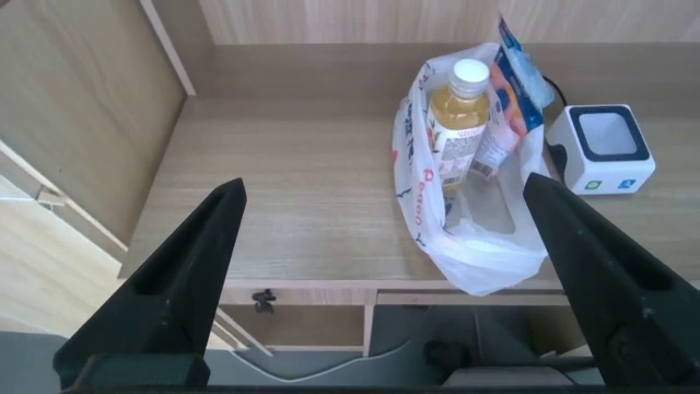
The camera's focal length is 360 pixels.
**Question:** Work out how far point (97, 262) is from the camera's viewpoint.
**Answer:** 483 mm, roughly.

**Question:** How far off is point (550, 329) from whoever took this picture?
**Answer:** Maybe 923 mm.

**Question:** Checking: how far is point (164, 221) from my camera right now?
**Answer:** 462 mm from the camera.

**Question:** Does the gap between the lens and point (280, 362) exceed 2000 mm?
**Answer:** No.

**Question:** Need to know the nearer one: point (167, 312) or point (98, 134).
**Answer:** Point (167, 312) sits closer.

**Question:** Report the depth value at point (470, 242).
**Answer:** Somewhere near 334 mm.

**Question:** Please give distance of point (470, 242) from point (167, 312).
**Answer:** approx 299 mm

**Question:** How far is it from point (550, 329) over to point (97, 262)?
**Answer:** Just about 998 mm.

